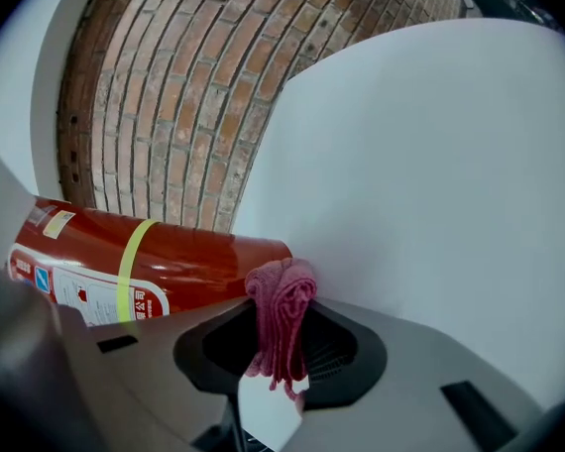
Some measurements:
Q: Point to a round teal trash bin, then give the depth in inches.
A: Round teal trash bin not visible
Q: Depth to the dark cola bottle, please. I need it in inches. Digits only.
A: Dark cola bottle not found
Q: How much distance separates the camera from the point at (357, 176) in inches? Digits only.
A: 4.0
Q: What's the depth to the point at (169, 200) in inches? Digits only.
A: 16.5
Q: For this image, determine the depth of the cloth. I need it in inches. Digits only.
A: 3.3
